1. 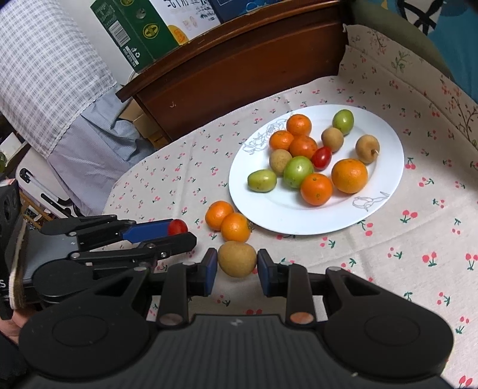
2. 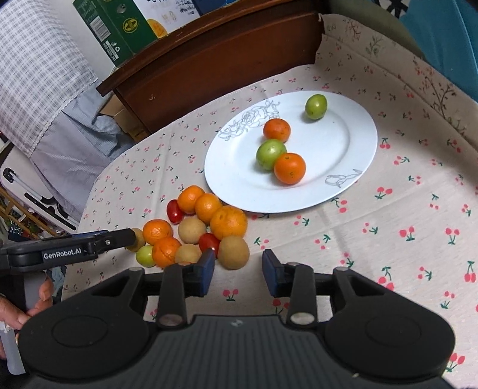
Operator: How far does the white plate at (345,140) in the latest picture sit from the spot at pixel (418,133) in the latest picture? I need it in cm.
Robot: 9.3
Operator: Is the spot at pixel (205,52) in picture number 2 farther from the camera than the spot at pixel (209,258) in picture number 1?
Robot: yes
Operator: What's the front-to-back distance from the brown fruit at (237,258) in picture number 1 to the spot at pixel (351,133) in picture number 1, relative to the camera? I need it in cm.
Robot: 9.5
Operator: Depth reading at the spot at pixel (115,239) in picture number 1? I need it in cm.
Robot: 20.3
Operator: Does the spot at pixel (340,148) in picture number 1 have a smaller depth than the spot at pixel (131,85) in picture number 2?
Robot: yes
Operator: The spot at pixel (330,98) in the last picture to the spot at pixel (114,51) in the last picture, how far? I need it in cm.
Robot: 39.7
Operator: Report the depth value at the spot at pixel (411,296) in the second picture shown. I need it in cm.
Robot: 10.9
